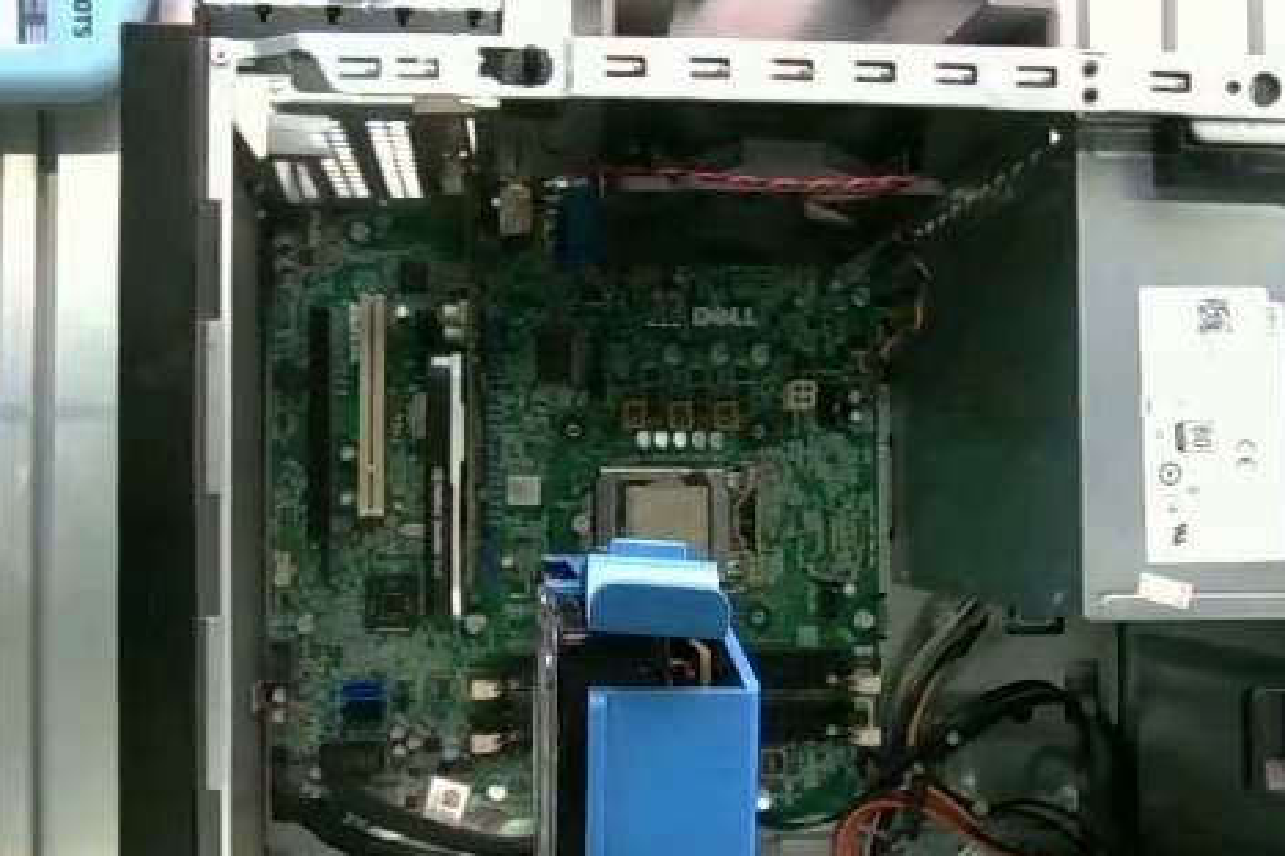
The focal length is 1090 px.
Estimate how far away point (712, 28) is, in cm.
44.9
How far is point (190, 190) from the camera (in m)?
0.273
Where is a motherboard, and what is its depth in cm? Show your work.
Location: (547, 371)
Opposite edges: (270, 504), (877, 504)
Span in pixels = 877 - 270 = 607 px
Real span ~ 24.2 cm
Distance from the camera = focal length * real span / span in pixels = 1090 * 24.2 / 607 = 43.5 cm
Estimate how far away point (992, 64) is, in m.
0.285
